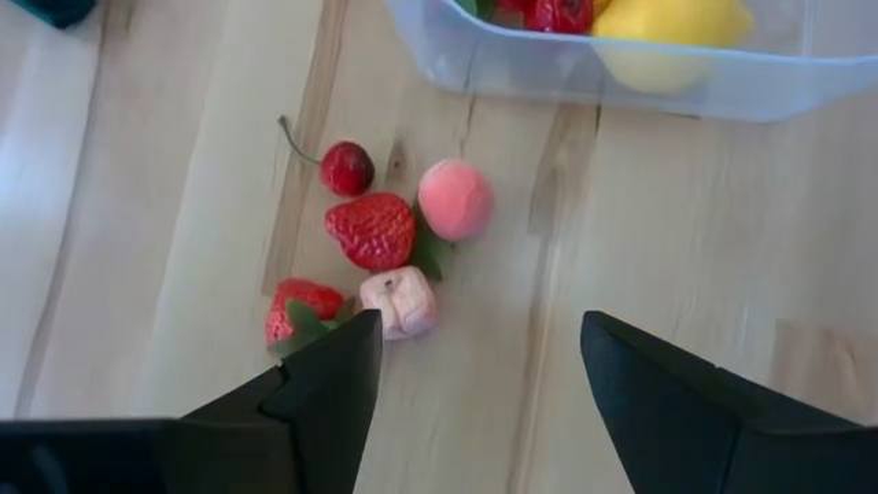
Would the cherry need to be moved right to sit directly in line with the unmoving gripper?
A) No B) Yes
Answer: B
Out of reach or not: with a 0.09 m straight-line reach from the fingertips, is the peach-pink ball out of reach?
A) No B) Yes
Answer: A
